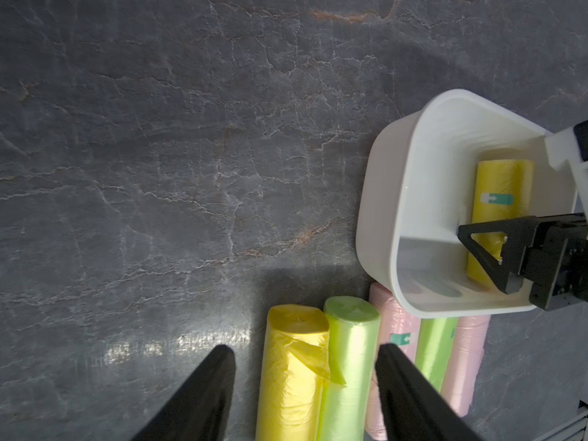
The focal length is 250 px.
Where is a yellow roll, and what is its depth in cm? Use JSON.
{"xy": [294, 362], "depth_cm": 18.0}
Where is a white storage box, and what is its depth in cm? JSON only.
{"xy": [429, 149], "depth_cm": 25.8}
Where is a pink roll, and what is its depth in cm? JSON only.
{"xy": [400, 325], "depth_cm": 22.1}
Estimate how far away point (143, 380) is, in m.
0.18
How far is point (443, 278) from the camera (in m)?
0.27
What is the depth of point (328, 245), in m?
0.23
